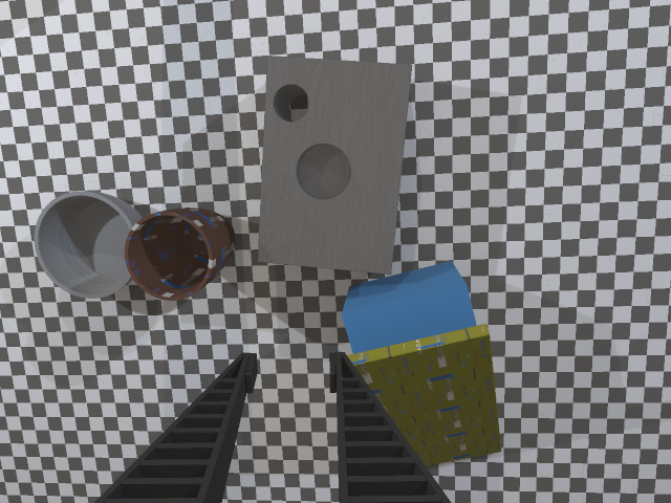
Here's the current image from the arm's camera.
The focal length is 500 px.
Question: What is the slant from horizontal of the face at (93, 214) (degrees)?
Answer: 0 deg.

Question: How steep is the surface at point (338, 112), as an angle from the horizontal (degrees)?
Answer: 0 deg.

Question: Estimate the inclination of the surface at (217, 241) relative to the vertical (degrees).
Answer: 2 deg.

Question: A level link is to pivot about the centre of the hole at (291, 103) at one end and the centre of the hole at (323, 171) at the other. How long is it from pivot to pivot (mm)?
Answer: 54 mm.

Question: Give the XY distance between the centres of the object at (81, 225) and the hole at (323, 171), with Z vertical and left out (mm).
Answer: 211 mm.

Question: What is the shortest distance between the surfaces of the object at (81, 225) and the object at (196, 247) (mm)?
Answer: 19 mm.

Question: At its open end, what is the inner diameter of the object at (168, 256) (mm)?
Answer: 59 mm.

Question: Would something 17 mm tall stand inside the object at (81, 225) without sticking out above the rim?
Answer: Yes.

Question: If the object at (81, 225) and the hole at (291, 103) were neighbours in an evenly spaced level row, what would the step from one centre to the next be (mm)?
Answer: 210 mm.

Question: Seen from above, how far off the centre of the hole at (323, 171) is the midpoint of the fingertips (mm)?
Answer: 67 mm.

